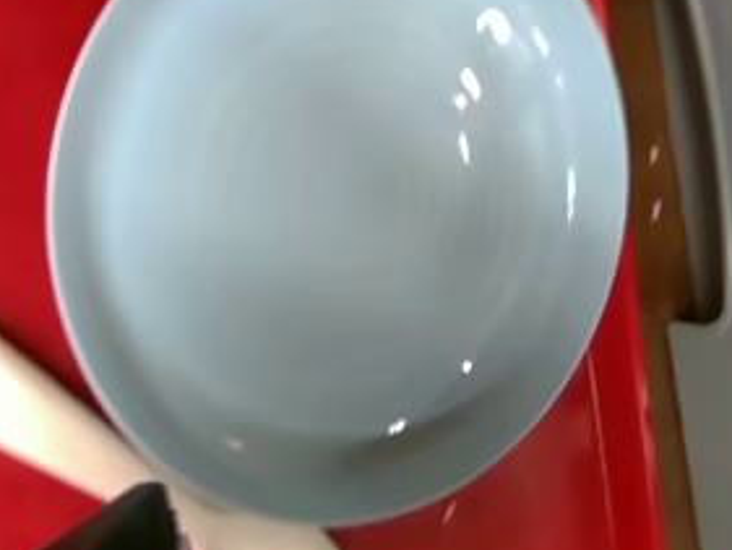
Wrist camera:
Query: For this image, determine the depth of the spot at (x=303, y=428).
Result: Somewhere near 26 cm.
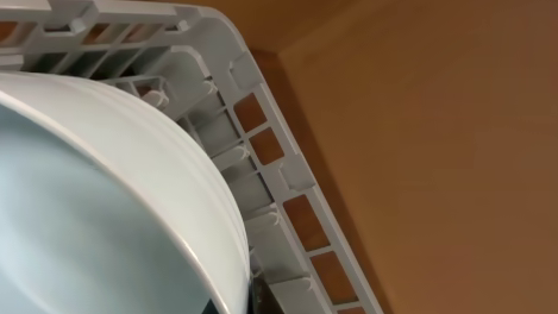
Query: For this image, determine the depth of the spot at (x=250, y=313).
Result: Somewhere near 7 cm.
